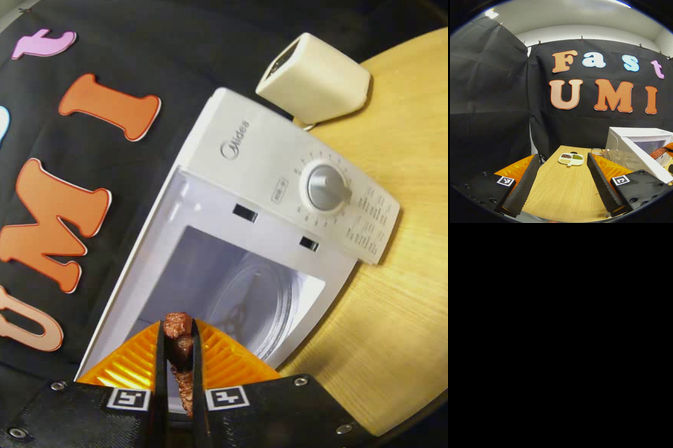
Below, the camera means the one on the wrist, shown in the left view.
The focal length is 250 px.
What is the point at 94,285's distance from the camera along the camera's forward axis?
68.0 centimetres

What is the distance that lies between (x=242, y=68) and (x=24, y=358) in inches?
61.12

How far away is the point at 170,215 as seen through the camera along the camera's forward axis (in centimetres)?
19.7

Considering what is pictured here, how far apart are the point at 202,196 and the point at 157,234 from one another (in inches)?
2.03

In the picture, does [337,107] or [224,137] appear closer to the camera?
[224,137]

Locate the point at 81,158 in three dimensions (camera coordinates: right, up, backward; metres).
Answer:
(-0.420, 0.227, -0.619)

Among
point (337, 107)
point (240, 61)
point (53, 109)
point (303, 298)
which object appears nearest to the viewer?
point (303, 298)

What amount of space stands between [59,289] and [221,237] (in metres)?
0.728

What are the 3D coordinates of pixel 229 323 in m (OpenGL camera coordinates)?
(0.017, -0.192, -0.389)

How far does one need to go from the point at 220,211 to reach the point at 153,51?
77.0 centimetres

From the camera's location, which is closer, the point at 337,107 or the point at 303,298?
the point at 303,298

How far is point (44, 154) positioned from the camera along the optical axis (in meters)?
0.582

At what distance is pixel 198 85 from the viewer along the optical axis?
66.2cm

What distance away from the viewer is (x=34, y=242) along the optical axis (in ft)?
1.965

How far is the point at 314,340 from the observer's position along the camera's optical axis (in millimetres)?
270

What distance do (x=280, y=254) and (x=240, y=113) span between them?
144 mm

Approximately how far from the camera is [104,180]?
2.140 feet

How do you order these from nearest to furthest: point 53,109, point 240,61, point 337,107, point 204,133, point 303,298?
point 204,133, point 303,298, point 337,107, point 53,109, point 240,61

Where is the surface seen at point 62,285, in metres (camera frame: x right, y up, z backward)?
(-0.512, -0.237, -0.641)

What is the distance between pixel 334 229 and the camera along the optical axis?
0.659 feet

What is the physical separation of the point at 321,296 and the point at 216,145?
0.214 m

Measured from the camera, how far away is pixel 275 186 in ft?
0.590

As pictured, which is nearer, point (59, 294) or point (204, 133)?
point (204, 133)
